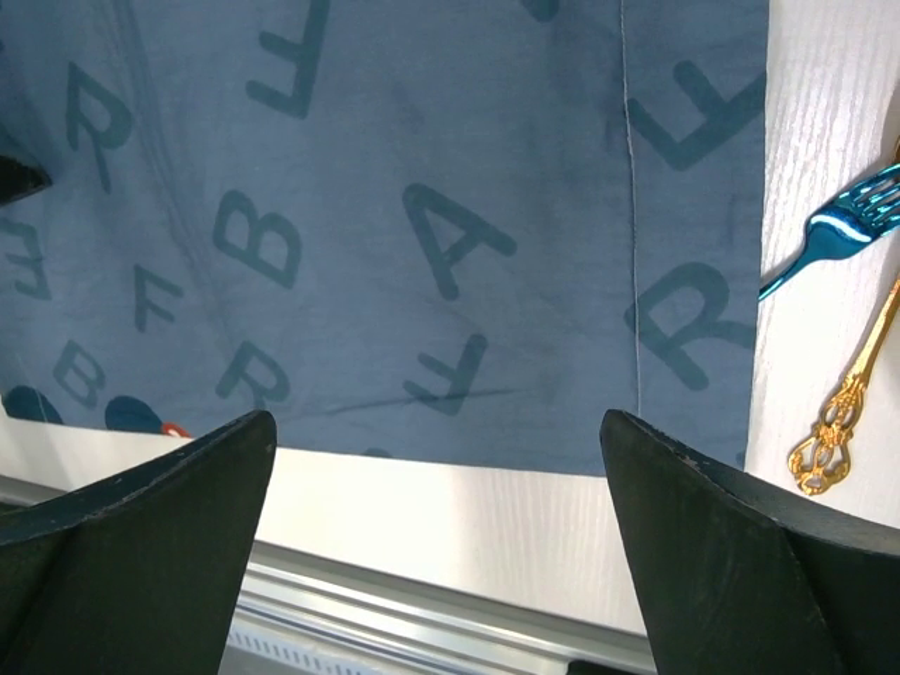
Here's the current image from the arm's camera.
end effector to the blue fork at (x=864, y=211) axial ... 4 inches
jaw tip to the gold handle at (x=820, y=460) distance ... 9 inches
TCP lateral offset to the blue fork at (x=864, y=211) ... 7 inches to the right
